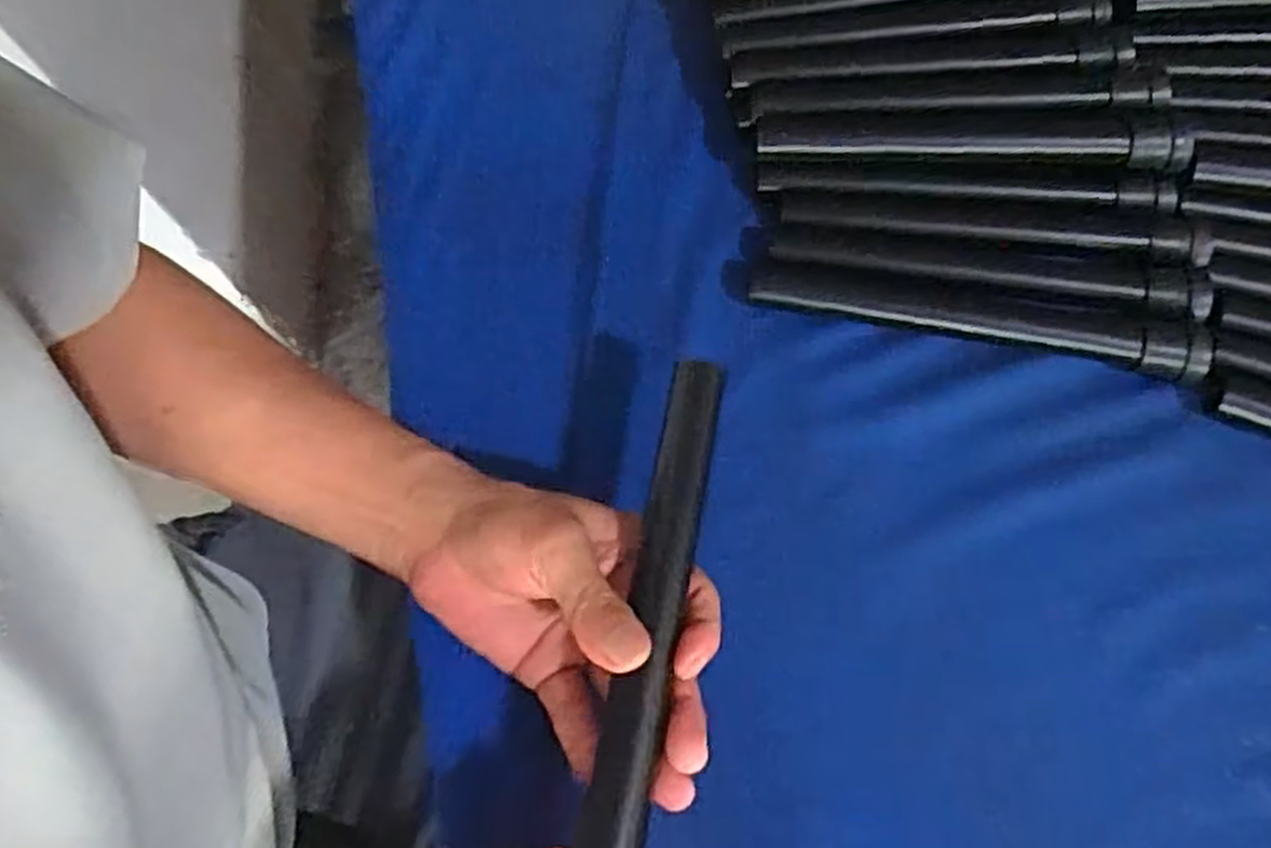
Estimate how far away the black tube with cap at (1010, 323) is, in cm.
48.1
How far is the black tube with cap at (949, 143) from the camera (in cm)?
50.5
